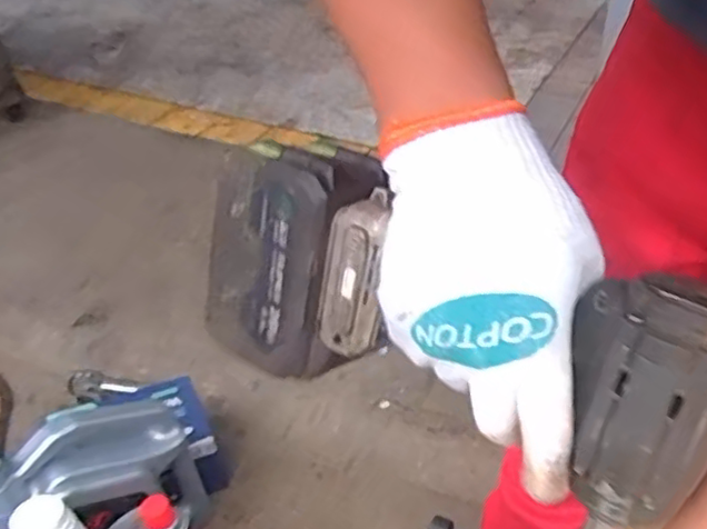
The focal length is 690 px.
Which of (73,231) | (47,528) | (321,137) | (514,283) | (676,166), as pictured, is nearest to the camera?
(514,283)

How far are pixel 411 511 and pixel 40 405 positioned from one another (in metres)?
0.689

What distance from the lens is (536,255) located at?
302 mm

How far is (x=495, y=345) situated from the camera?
0.289 metres

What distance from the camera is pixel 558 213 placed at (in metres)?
0.299

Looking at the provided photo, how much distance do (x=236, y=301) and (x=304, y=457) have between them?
809 mm

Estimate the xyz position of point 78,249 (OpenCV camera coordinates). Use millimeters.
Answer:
(-564, -19, 1652)

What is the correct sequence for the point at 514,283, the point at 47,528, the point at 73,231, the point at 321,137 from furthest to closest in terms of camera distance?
the point at 321,137, the point at 73,231, the point at 47,528, the point at 514,283

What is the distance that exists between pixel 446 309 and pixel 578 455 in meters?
0.092

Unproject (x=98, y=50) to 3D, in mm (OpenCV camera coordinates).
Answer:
(-783, -672, 2564)

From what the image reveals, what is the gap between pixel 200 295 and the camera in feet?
4.847

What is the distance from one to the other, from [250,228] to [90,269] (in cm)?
129.6

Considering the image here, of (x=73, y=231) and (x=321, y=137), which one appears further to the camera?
(x=321, y=137)

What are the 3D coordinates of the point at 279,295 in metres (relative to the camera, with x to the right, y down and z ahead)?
(-0.035, 0.018, 0.376)

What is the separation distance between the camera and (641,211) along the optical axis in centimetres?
53.7

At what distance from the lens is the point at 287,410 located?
1.212m

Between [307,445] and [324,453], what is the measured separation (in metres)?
0.034

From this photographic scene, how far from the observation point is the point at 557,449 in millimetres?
301

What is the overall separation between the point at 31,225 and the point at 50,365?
1.565 feet

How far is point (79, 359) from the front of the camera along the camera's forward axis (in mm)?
1374

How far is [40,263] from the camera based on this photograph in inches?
63.78

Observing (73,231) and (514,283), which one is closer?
(514,283)
